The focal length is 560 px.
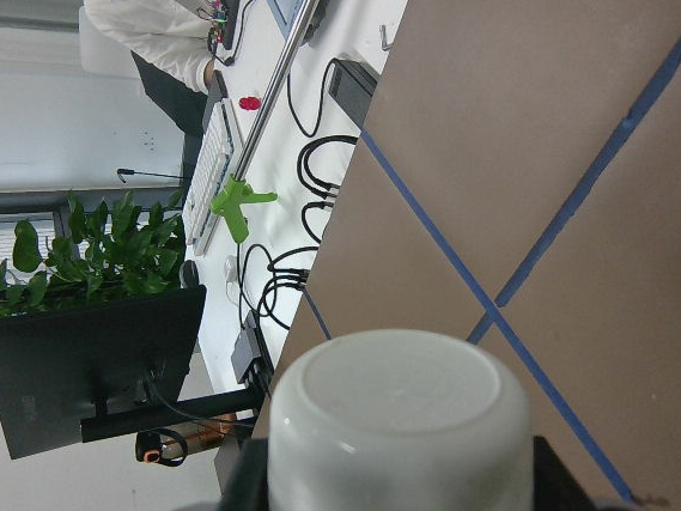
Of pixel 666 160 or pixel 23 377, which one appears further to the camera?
pixel 23 377

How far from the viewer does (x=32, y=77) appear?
3153mm

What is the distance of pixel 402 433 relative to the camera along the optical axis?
0.11 metres

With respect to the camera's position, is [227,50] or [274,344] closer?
[274,344]

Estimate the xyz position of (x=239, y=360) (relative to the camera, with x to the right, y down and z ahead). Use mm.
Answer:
(-207, 217, 1148)

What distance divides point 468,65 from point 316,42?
16.08 inches

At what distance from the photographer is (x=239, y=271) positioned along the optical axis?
1.17 meters

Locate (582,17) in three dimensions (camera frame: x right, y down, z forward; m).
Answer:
(0.146, -0.144, 0.334)

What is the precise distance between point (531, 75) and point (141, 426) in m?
0.90

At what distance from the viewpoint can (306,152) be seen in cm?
66.3

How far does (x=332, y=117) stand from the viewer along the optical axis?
0.76 meters

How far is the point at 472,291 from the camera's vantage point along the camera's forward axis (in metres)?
0.44

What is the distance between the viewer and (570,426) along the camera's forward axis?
369 millimetres

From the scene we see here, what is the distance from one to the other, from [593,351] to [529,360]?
55 millimetres

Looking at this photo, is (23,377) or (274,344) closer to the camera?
(23,377)

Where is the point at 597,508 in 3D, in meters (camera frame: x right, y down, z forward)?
(0.052, 0.052, 0.112)

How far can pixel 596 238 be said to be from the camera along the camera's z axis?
33.9 cm

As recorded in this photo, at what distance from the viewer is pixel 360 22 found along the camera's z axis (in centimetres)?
67.7

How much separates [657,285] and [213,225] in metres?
1.09

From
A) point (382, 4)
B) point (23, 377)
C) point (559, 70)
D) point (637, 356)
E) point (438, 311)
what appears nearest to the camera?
point (637, 356)

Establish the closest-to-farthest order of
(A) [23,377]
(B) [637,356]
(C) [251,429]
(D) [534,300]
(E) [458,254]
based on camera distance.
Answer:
(B) [637,356] → (D) [534,300] → (E) [458,254] → (A) [23,377] → (C) [251,429]

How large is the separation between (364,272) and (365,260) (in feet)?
0.04

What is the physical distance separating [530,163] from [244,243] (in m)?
0.82
